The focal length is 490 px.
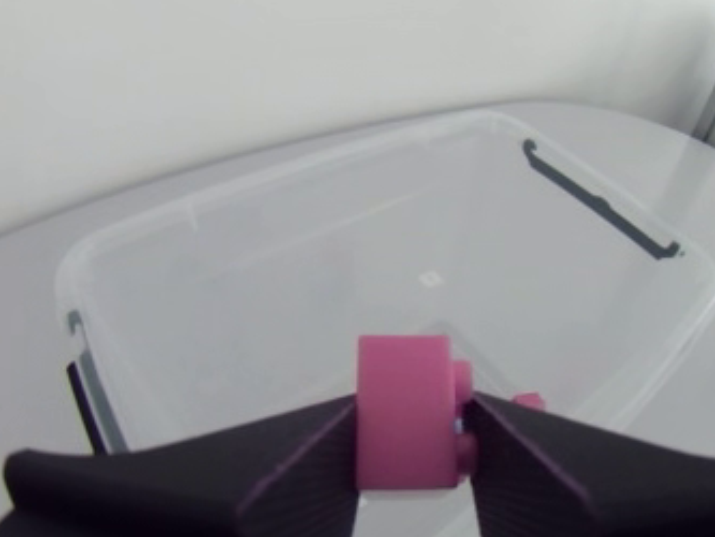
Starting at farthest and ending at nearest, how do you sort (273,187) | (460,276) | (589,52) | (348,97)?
1. (589,52)
2. (348,97)
3. (460,276)
4. (273,187)

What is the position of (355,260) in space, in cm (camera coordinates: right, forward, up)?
(-0.1, 30.2, 0.5)

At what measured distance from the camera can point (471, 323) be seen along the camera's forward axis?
1.281 ft

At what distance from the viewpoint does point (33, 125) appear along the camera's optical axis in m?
0.40

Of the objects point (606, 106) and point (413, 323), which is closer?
point (413, 323)

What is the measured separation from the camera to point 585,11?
0.69 metres

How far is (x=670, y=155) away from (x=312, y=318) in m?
0.72

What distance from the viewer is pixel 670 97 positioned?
107.6cm

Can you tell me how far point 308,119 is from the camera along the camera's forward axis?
0.59 m

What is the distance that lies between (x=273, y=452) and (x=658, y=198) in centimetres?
69.2

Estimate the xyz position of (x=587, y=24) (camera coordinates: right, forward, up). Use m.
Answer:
(0.397, 0.720, 0.441)

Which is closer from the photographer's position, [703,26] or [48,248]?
[48,248]

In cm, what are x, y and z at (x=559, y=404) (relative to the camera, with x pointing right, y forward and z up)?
(15.7, 34.8, -10.8)

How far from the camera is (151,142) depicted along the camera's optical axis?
495 millimetres

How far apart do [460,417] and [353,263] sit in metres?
0.21

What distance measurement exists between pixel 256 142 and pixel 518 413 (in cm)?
55.0

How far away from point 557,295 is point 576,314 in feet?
0.07

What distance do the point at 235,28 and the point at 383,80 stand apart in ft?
0.73

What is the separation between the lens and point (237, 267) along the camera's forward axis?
251 millimetres

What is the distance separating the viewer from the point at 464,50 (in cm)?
63.7

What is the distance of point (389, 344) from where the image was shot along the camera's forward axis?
0.10 metres

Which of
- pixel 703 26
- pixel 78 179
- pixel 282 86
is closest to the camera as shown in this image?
pixel 78 179

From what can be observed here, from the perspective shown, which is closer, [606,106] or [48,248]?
[48,248]
